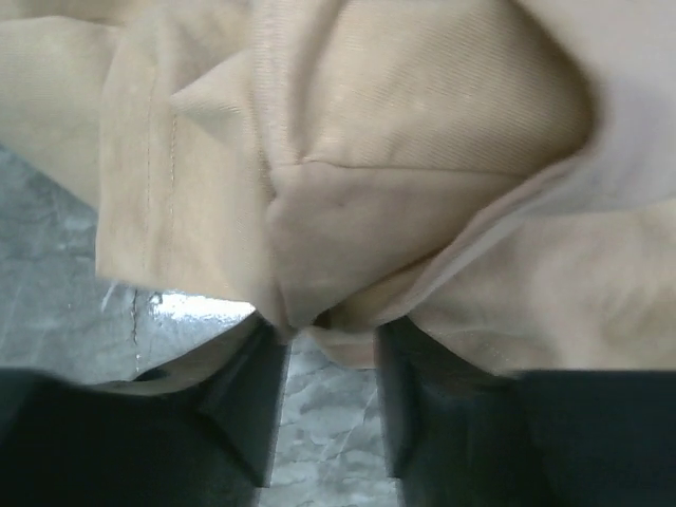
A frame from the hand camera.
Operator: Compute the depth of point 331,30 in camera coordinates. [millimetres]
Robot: 83 mm
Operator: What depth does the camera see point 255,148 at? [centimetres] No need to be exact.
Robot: 9 cm
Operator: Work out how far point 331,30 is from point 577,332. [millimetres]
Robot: 141 mm
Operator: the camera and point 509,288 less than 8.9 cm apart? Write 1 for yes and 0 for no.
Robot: 0
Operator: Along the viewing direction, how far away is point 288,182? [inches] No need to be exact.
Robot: 3 in
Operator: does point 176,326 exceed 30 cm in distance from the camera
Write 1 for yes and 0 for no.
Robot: 0
